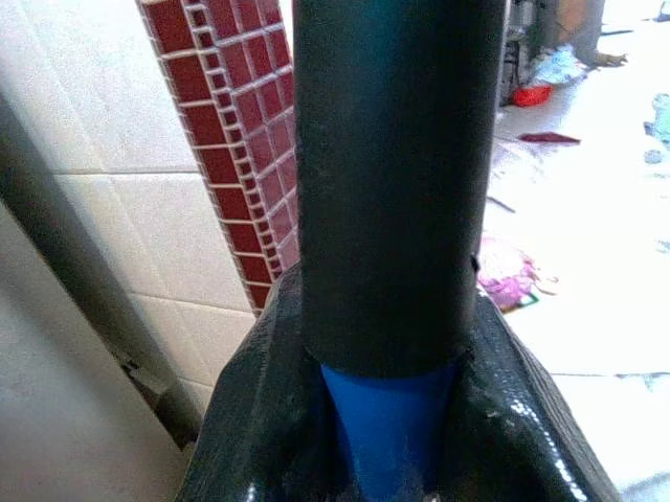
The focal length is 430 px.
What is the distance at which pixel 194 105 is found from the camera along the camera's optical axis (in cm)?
47.0

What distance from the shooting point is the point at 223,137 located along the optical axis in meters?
0.478

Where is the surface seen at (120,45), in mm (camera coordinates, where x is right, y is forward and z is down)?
(-234, 478, -223)

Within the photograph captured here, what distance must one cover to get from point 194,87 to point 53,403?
543 millimetres

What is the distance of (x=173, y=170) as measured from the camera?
1.838 ft

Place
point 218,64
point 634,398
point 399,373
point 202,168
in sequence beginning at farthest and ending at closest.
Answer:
point 634,398 → point 202,168 → point 218,64 → point 399,373

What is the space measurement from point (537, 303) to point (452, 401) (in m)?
1.304

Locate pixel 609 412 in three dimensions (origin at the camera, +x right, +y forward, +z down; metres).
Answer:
(0.612, 0.932, 0.367)

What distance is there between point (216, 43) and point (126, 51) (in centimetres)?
12.3

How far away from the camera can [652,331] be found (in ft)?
3.505

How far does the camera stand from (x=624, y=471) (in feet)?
2.764

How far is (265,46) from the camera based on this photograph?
50.8 cm

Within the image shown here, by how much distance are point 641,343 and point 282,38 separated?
1095 millimetres

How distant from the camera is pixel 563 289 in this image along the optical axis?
1249mm

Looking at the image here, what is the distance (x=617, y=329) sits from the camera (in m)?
1.093

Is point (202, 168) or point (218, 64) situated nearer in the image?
point (218, 64)

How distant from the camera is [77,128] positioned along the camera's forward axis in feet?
1.963

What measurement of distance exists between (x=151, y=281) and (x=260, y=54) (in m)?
0.448

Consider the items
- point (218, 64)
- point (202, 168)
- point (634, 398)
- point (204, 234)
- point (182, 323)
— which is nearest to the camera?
point (218, 64)

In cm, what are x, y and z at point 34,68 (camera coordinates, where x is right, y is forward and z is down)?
(-39.0, 56.5, -23.2)

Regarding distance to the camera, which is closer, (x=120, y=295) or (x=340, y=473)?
(x=340, y=473)

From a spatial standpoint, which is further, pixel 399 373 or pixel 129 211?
pixel 129 211

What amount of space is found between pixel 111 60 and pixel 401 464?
0.566m
